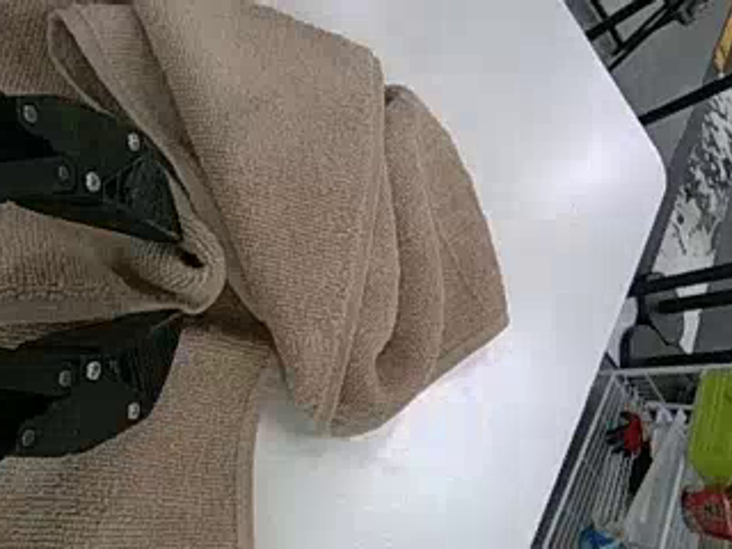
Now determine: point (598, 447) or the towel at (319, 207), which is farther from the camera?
point (598, 447)

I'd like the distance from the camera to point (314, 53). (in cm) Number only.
23.7

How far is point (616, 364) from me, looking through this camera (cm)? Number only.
186.8

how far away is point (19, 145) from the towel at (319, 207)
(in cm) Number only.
11.6

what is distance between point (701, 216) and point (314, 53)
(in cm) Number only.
298.6

